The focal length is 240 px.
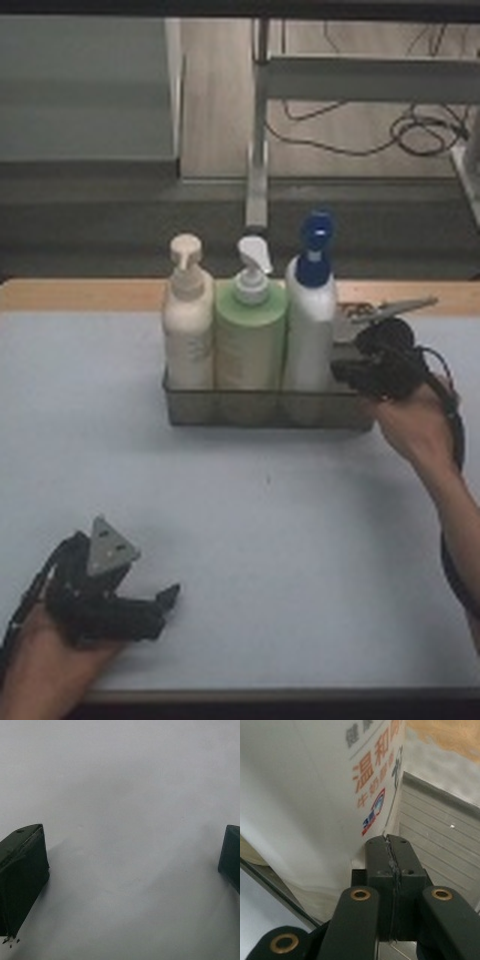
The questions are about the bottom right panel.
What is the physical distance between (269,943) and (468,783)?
18.2 centimetres

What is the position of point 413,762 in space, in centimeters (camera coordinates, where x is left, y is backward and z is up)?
(-4.6, -20.8, 6.7)

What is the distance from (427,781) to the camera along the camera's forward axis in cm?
21.3

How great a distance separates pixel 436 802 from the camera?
203 millimetres

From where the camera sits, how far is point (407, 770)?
0.219 m

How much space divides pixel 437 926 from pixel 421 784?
0.173m

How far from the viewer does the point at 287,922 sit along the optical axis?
0.166 m

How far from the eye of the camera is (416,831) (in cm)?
19.2

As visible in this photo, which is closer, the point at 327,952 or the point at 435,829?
the point at 327,952

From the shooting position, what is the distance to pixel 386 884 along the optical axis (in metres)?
0.079

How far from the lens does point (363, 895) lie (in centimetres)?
7.1

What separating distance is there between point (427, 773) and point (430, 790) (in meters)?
0.015

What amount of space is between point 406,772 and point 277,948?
0.647ft

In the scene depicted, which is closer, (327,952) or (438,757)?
(327,952)

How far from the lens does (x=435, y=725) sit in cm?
16.8

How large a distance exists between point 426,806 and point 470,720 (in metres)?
0.072

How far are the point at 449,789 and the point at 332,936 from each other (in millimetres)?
181

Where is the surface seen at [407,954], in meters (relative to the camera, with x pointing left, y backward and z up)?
(-0.029, -0.145, -0.070)

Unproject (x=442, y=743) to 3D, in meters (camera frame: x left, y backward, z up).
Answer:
(-0.060, -0.175, 0.071)

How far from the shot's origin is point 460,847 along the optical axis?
0.183 m
